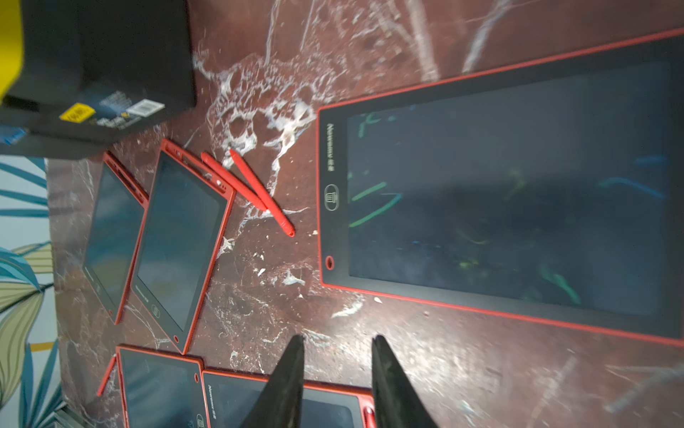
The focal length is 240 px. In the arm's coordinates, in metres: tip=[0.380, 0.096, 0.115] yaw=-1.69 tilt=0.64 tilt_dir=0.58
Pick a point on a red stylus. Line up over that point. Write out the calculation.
Red stylus: pixel (243, 167)
Going straight down, the gripper lands at: (393, 284)
Error right in the picture: about -0.153 m
Error up in the picture: about 0.094 m
Picture right, in the arm's axes = (cos(yaw), sin(yaw)) = (cos(-1.69), sin(-1.69)) = (-0.119, -0.993)
Picture up, in the arm's axes = (-sin(yaw), cos(yaw)) = (0.993, -0.119)
Move = error right * picture right + error up * picture up = -0.153 * (-0.119, -0.993) + 0.094 * (0.993, -0.119) = (0.112, 0.141) m
New position = tip + move = (0.380, 0.096) + (0.112, 0.141) = (0.492, 0.237) m
Distance to move = sqrt(0.112^2 + 0.141^2) = 0.180 m
Lined up to begin with (within 0.02 m)? 0.180 >= 0.02, so no
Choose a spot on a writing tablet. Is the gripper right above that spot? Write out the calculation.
Writing tablet: pixel (122, 197)
Going straight down, the gripper lands at: (393, 284)
Error right in the picture: about -0.410 m
Error up in the picture: about 0.072 m
Picture right, in the arm's axes = (cos(yaw), sin(yaw)) = (cos(-1.69), sin(-1.69)) = (-0.119, -0.993)
Picture up, in the arm's axes = (-sin(yaw), cos(yaw)) = (0.993, -0.119)
Move = error right * picture right + error up * picture up = -0.410 * (-0.119, -0.993) + 0.072 * (0.993, -0.119) = (0.120, 0.399) m
New position = tip + move = (0.380, 0.096) + (0.120, 0.399) = (0.500, 0.495) m
Distance to move = sqrt(0.120^2 + 0.399^2) = 0.417 m
Lined up (within 0.02 m)? 0.417 >= 0.02, so no
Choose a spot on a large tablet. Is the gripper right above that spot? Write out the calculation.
Large tablet: pixel (502, 195)
Going straight down, the gripper lands at: (393, 284)
Error right in the picture: about 0.068 m
Error up in the picture: about 0.061 m
Picture right, in the arm's axes = (cos(yaw), sin(yaw)) = (cos(-1.69), sin(-1.69)) = (-0.119, -0.993)
Picture up, in the arm's axes = (-sin(yaw), cos(yaw)) = (0.993, -0.119)
Move = error right * picture right + error up * picture up = 0.068 * (-0.119, -0.993) + 0.061 * (0.993, -0.119) = (0.052, -0.075) m
New position = tip + move = (0.380, 0.096) + (0.052, -0.075) = (0.432, 0.021) m
Distance to move = sqrt(0.052^2 + (-0.075)^2) = 0.091 m
Lined up (within 0.02 m)? 0.091 >= 0.02, so no
